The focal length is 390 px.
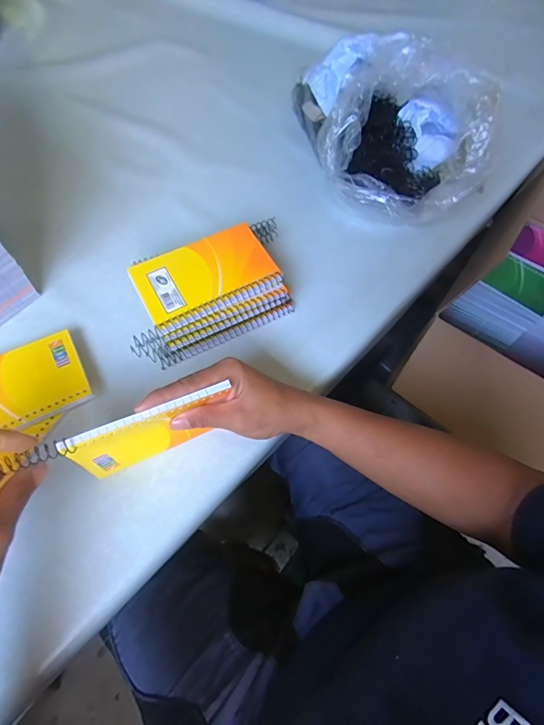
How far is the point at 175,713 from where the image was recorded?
37.3 cm

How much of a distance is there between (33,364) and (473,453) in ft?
1.33

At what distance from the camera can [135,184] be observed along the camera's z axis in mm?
491

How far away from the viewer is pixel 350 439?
332 mm

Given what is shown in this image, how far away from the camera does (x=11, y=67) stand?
592 millimetres

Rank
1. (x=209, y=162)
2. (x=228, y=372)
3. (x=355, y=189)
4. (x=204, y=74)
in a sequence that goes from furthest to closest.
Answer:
(x=204, y=74), (x=209, y=162), (x=355, y=189), (x=228, y=372)

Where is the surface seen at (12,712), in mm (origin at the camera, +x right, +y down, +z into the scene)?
(-182, 245, 271)

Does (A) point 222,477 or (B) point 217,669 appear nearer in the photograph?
(A) point 222,477

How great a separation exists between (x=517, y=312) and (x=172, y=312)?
21.20 inches

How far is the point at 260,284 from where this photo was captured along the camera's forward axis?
1.221ft

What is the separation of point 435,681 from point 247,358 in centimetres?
28.4

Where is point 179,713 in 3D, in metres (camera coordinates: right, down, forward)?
(-0.089, 0.338, 0.372)

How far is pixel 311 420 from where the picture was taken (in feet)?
1.08

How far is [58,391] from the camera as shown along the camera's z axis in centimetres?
35.6

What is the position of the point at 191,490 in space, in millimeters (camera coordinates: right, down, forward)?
(-71, 112, 339)

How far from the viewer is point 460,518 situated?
32.8 cm

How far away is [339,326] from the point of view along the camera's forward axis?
1.376 ft

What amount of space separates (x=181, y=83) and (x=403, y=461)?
635 millimetres

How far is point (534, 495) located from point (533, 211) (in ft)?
1.78

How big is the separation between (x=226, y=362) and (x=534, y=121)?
66.8 centimetres

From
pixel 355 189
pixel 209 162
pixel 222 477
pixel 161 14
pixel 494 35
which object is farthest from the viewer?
pixel 494 35

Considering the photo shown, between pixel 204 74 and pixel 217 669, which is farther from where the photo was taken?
pixel 204 74

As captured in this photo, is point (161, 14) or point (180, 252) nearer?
point (180, 252)
